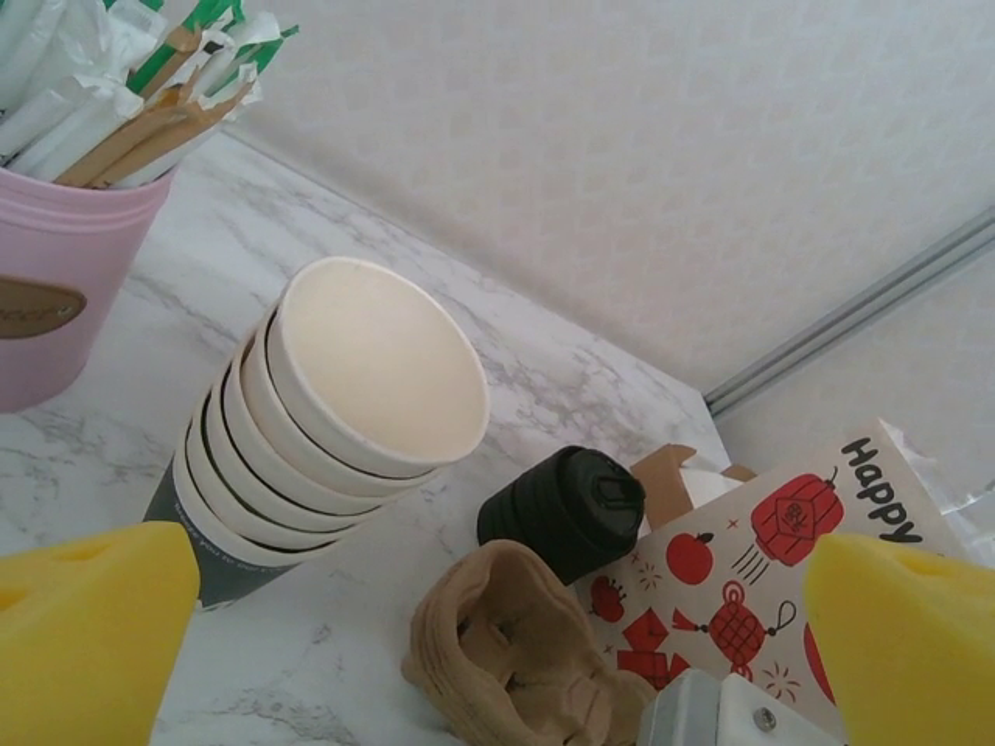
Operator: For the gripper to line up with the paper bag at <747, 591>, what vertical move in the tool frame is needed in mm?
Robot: 253 millimeters down
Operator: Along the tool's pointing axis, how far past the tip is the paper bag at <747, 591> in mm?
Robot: 212 millimeters
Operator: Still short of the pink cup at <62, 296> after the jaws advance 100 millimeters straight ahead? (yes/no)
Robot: Yes
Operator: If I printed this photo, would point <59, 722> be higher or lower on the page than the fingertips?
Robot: Lower
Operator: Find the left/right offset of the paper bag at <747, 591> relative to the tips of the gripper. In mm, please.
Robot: 162 millimeters to the right
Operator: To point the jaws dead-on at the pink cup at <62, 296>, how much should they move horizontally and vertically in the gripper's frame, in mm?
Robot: 187 millimeters to the left; 25 millimeters down
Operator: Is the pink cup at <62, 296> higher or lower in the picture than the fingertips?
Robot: Higher
